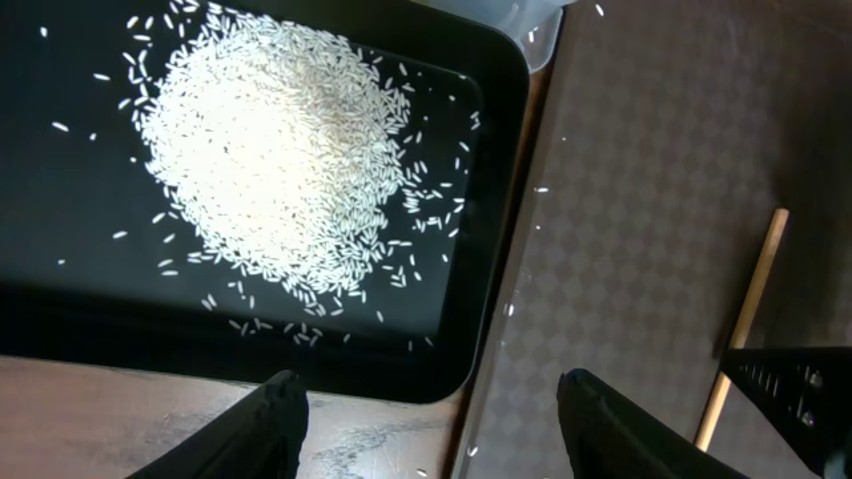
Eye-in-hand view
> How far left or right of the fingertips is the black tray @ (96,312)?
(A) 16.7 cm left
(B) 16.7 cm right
(A) 16.7 cm left
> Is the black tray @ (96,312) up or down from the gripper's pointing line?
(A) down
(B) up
(A) down
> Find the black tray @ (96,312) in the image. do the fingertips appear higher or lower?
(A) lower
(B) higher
(A) lower
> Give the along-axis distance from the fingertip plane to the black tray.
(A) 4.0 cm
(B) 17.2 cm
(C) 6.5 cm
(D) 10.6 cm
(D) 10.6 cm
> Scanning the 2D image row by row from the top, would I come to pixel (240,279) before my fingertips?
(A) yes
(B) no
(A) yes
